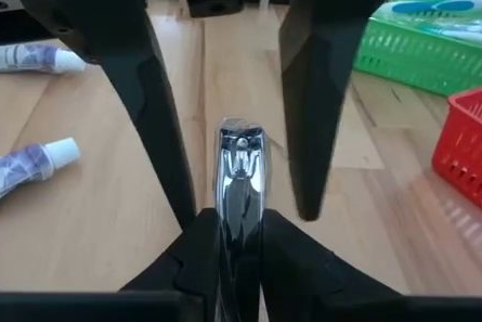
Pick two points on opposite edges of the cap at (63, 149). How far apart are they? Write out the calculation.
Physical span ≈ 1.9 cm
Opposite edges: (49, 157), (76, 144)
Apparent span = √((76 - 49)² + (157 - 144)²) = 30 px
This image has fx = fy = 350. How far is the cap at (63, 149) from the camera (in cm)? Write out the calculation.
Depth = focal length · physical span / apparent span = 350 · 1.9 / 30 = 22.2 cm
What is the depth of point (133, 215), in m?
0.21
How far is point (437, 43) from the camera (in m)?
0.31
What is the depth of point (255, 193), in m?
0.10
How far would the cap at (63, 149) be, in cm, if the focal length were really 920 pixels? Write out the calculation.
Depth = focal length · physical span / apparent span = 920 · 1.9 / 30 = 58.3 cm
